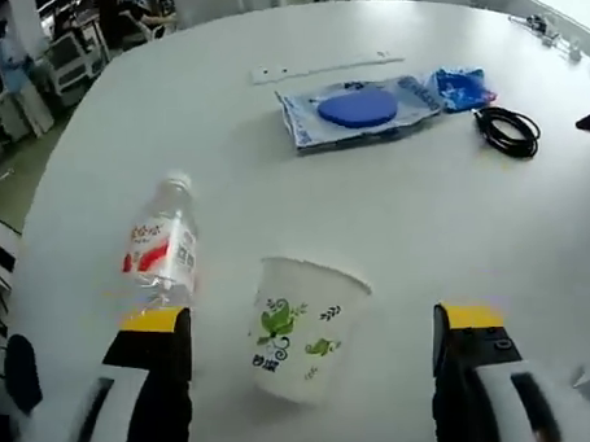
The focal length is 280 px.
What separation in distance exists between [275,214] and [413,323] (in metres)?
0.15

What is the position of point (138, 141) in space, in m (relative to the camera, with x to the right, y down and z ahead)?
(-0.242, -0.113, 0.356)

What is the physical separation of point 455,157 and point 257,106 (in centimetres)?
27.6

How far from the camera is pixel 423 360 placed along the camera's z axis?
16.9 centimetres

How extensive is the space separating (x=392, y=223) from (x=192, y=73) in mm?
483

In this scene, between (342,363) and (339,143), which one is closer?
(342,363)

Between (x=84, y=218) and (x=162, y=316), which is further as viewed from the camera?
(x=84, y=218)

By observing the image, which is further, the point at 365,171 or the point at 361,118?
the point at 361,118

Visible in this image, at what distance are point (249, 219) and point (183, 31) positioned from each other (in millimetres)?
857

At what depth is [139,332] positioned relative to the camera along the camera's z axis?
0.09 metres

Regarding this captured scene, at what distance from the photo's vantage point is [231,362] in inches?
7.34

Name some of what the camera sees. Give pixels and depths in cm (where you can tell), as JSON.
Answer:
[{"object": "white table", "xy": [278, 192], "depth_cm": 27.2}, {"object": "blue disc", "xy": [355, 110], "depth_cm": 31.9}, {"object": "thin white strip", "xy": [323, 66], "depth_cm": 42.3}, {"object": "white paper cup", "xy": [301, 328], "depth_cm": 14.4}, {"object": "blue packet", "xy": [459, 88], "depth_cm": 34.1}, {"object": "coiled black cable", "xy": [508, 130]}]

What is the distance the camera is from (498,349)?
0.211 feet

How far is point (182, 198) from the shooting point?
234mm

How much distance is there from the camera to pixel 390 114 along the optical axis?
31.0cm

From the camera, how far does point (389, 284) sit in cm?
20.7

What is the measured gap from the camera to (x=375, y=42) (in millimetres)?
486

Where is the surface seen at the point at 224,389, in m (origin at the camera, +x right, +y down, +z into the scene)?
(-0.054, 0.129, 0.174)
